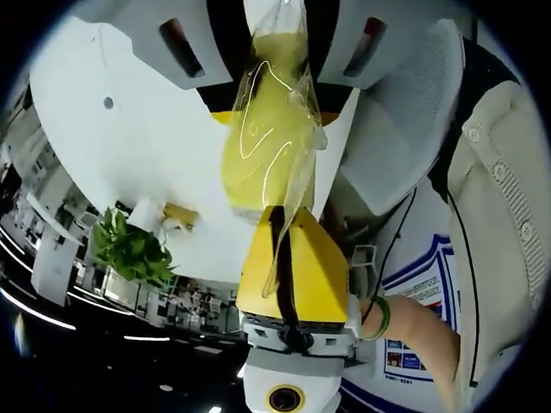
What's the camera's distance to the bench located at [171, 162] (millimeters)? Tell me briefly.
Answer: Estimated at 449 millimeters.
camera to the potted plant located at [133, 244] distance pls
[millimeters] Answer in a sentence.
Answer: That's 435 millimeters.
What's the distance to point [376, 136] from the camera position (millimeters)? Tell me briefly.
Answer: 320 millimeters from the camera.
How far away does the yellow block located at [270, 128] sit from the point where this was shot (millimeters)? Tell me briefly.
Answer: Approximately 70 millimeters.
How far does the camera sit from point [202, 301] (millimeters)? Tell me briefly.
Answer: Looks like 4916 millimeters.
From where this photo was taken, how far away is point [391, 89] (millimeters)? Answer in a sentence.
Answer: I'd estimate 244 millimeters.
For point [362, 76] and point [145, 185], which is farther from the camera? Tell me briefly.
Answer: Looks like point [145, 185].
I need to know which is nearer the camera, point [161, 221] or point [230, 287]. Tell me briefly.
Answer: Going with point [161, 221].
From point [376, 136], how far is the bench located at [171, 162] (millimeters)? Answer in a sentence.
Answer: I'd say 528 millimeters.
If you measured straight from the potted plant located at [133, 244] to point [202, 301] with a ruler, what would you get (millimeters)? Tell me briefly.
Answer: 5567 millimeters or so.
